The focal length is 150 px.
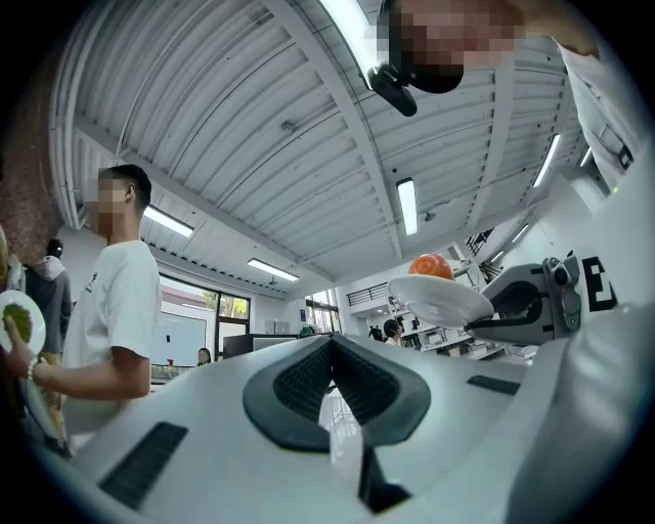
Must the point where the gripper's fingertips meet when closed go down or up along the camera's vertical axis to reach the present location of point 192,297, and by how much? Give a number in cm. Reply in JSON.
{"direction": "down", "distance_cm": 79.9}

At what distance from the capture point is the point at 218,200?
65.97 inches

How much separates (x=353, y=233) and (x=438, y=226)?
6.483 feet

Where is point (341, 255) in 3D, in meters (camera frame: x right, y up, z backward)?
(0.280, 0.113, -3.402)

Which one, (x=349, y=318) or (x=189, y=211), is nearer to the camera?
(x=189, y=211)

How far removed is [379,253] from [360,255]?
18.06 inches

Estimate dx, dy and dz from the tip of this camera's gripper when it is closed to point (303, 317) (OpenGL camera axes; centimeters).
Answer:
(-90.4, -199.1, -516.3)

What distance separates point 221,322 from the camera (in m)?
3.262

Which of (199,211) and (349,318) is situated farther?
(349,318)

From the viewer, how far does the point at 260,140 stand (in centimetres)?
121.3

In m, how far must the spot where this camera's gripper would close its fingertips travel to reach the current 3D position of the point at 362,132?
1.698

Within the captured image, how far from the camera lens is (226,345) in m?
0.841

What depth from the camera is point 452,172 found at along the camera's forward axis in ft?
5.772

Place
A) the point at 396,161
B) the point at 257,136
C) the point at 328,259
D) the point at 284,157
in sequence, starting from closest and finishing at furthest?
the point at 257,136, the point at 284,157, the point at 396,161, the point at 328,259

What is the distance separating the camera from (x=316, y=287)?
4506mm

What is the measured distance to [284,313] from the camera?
490.6 centimetres

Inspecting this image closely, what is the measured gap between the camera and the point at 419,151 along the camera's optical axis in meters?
1.502

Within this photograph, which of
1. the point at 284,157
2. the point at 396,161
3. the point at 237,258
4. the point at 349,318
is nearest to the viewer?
the point at 284,157

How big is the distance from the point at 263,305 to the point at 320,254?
255.1 cm

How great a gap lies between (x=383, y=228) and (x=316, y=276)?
1.956 metres

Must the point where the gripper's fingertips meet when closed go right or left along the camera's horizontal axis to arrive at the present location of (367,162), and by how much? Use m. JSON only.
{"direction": "right", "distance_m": 0.419}

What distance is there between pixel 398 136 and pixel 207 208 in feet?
7.914

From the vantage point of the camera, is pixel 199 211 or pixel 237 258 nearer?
pixel 199 211

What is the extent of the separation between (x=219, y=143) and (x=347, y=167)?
1.397 metres

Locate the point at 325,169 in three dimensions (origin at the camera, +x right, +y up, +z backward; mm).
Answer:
(-31, 1049, -1628)

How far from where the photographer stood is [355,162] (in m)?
1.591

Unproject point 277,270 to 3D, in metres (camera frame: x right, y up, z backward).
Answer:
(-0.948, -0.192, -2.804)
